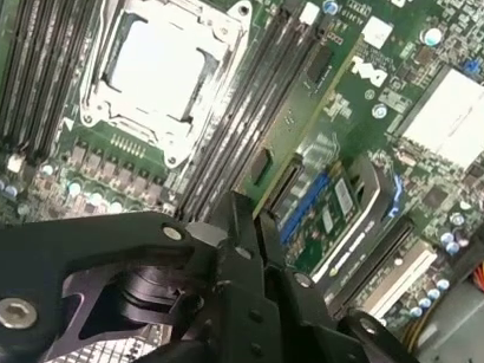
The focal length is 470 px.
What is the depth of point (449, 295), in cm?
31.8
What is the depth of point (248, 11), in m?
0.241
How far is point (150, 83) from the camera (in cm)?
25.9
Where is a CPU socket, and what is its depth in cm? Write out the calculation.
Location: (168, 54)
Edge pixels: (92, 49), (226, 89)
Size in the image = √((226 - 92)² + (89 - 49)²) = 140 px
Actual size ≈ 7.7 cm
Depth = focal length × actual size / size in the image = 470 × 7.7 / 140 = 25.9 cm
